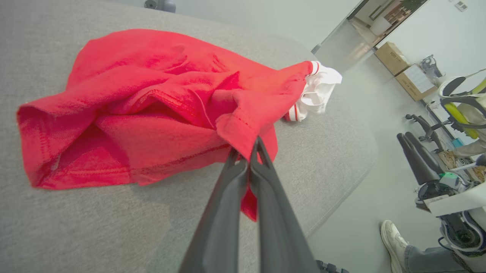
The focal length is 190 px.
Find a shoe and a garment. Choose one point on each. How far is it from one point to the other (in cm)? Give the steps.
Shoe: at (395, 243), depth ~ 79.3 cm
Garment: at (431, 261), depth ~ 61.7 cm
Difference across the image ~ 3.3 cm
Depth difference = 79.3 - 61.7 = 17.6 cm
Straight-line distance = sqrt(difference across the image**2 + depth difference**2) = sqrt(3.3**2 + 17.6**2) = 17.9 cm
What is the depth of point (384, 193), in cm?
106.7
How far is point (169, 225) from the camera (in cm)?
17.9
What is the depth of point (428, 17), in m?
2.397
